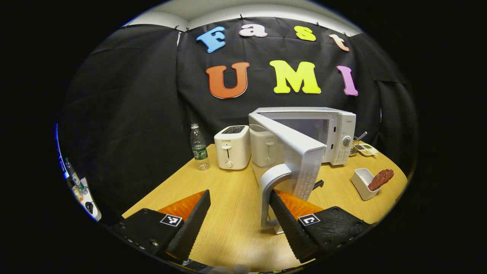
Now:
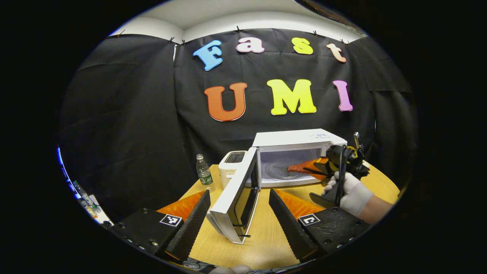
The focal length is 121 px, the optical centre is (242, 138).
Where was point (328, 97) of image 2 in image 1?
[333, 80]
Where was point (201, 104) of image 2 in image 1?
[202, 82]
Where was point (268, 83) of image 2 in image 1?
[271, 63]
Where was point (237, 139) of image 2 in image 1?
[237, 116]
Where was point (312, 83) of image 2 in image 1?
[316, 66]
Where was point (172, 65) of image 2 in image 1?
[176, 49]
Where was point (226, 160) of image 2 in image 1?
[223, 132]
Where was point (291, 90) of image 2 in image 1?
[294, 70]
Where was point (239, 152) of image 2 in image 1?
[238, 126]
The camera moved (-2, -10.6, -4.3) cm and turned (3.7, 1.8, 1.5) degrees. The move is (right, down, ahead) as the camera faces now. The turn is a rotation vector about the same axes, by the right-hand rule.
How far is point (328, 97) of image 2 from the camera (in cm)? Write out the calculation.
Same point in image 1: (333, 80)
Lens distortion: too large to triangulate
Depth ~ 69.6 cm
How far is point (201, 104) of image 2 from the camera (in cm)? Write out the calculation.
Same point in image 1: (202, 82)
Lens distortion: too large to triangulate
Depth ~ 79.4 cm
